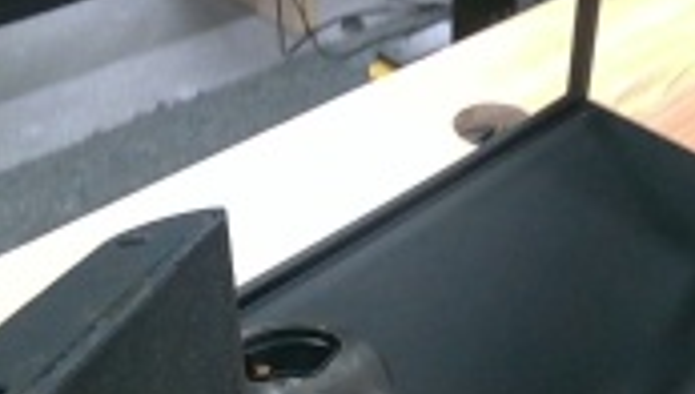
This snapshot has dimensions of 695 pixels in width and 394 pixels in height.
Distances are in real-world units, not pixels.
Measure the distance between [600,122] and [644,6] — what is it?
0.619 feet

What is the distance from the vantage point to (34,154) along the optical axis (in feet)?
5.355

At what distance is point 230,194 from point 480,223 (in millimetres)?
131

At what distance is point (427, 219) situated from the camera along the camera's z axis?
1.447 feet

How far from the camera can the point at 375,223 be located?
431 millimetres

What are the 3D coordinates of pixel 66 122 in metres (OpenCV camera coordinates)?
(-0.496, -0.136, 1.707)

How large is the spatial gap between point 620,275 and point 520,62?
21.5 centimetres

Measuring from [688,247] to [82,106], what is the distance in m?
1.501

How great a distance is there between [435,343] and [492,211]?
93 mm

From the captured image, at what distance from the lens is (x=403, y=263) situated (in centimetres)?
41.6

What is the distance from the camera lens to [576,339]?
1.210 ft

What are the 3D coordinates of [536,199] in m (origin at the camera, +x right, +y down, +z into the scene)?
(0.099, 0.001, 0.444)

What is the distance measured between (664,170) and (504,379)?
172 mm

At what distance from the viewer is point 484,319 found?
38.3 centimetres

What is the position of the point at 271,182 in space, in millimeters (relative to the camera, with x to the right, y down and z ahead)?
(-37, -7, 475)

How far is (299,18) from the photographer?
6.412ft

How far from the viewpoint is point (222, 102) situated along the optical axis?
1.758 m

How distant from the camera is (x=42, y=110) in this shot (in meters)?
1.741
